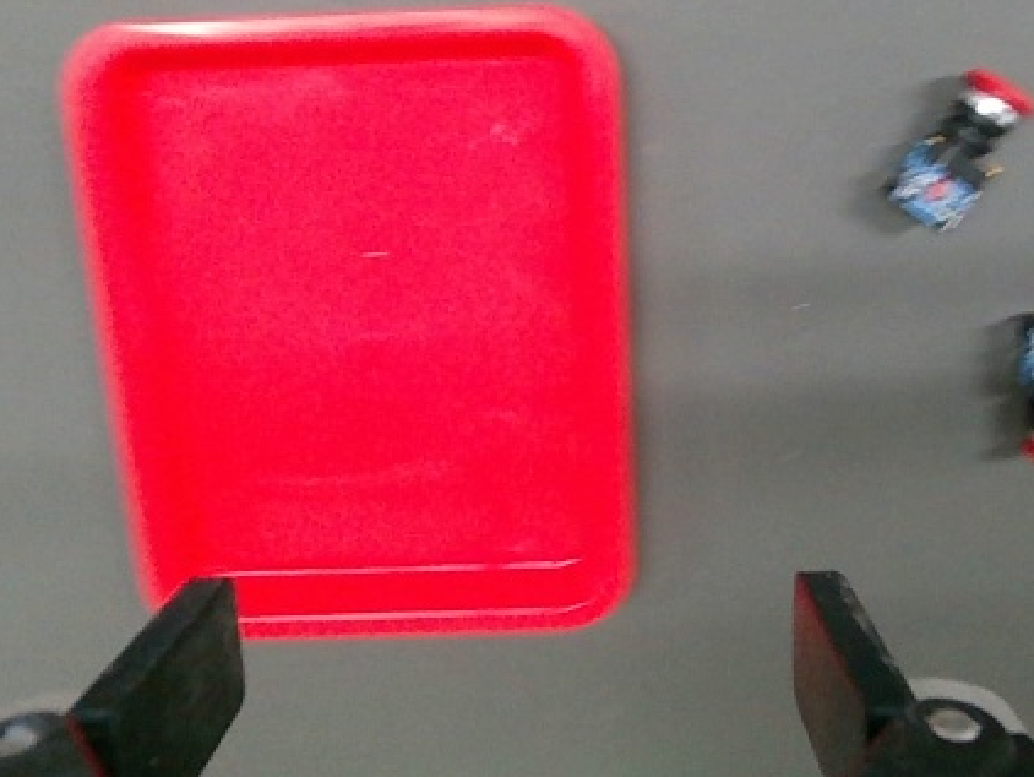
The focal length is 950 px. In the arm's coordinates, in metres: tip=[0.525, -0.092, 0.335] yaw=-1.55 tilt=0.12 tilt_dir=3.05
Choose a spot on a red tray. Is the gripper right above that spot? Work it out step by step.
Red tray: pixel (354, 216)
Spot straight below the gripper: (569, 264)
Error right in the image ≈ -0.111 m
Error up in the image ≈ 0.028 m
Image right, in the arm's axes = (cos(yaw), sin(yaw)) = (cos(-1.55), sin(-1.55)) = (0.021, -1.000)
Image up, in the arm's axes = (-sin(yaw), cos(yaw)) = (1.000, 0.021)
Move = error right · image right + error up · image up = -0.111 · (0.021, -1.000) + 0.028 · (1.000, 0.021) = (0.026, 0.112) m
New position = tip + move = (0.525, -0.092) + (0.026, 0.112) = (0.551, 0.020) m
Length of the move = √(0.026² + 0.112²) = 0.115 m
Lined up (within 0.02 m)? 0.115 ≥ 0.02, so no
